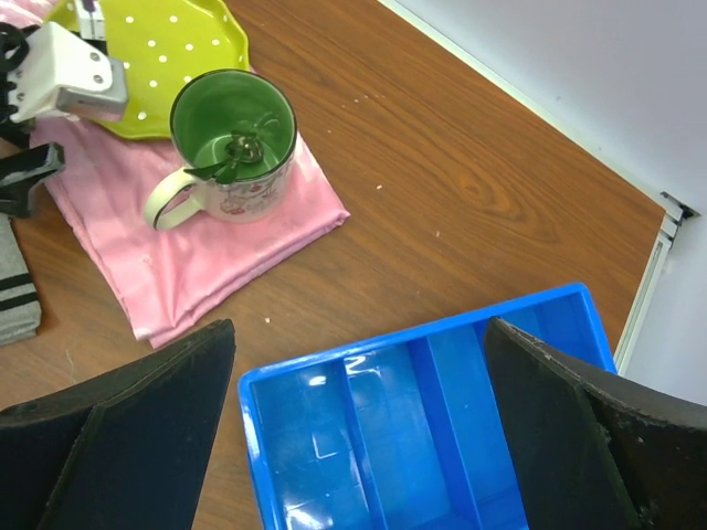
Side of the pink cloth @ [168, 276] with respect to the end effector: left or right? Easy: left.
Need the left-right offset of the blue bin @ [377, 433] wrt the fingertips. From here, 1.6 centimeters to the right.
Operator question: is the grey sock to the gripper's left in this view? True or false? True.
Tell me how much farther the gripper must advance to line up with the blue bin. Close to 7.1 centimeters.
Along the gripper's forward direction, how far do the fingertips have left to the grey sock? About 13.2 centimeters along the axis.
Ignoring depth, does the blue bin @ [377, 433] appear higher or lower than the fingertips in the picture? The blue bin @ [377, 433] is lower in the picture.
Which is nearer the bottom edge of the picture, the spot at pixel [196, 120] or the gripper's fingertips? The gripper's fingertips are nearer the bottom of the picture than the spot at pixel [196, 120].
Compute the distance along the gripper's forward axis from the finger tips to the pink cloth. About 17.9 centimeters along the axis.
